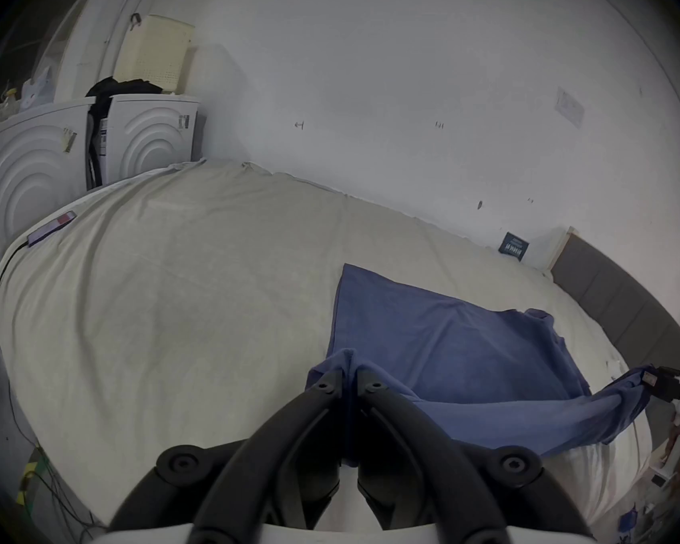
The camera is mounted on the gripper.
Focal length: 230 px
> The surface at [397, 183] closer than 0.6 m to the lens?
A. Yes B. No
B.
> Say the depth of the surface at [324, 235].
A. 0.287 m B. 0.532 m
B.
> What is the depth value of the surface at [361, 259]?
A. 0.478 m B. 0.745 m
A.
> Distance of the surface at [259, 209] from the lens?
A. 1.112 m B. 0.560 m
B.
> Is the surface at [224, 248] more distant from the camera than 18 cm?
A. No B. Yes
B.
